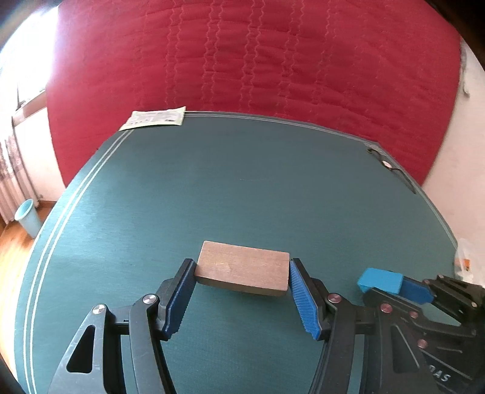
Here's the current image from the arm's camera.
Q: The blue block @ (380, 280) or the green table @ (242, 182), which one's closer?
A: blue block
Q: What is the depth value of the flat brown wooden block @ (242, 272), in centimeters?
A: 11.1
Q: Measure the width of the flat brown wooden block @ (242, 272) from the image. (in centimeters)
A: 2.9
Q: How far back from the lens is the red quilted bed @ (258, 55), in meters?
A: 0.341
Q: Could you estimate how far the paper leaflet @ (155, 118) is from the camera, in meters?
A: 0.350
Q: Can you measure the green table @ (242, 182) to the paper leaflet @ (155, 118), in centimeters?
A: 29.0
